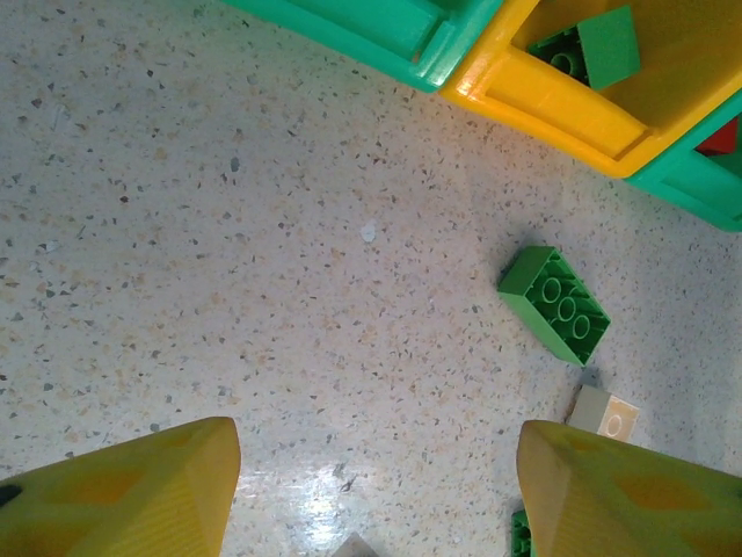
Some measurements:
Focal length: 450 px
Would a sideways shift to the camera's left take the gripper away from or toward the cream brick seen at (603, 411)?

away from

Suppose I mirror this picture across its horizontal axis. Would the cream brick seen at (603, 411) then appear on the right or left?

right

